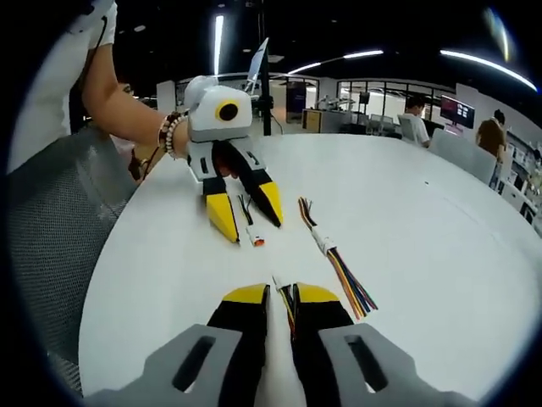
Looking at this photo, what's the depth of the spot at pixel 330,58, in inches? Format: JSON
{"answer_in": 149.7}
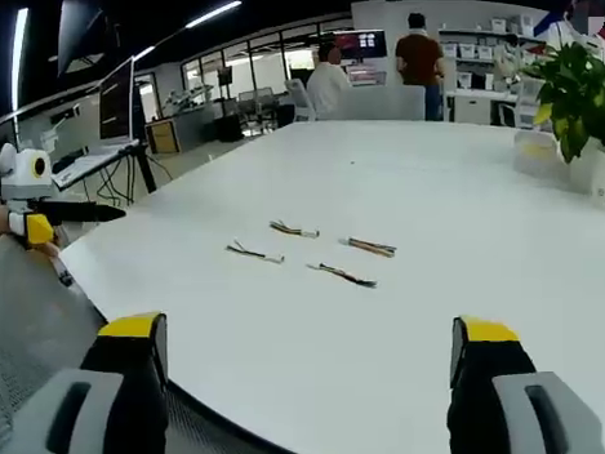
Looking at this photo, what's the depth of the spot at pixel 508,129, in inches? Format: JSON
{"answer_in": 31.6}
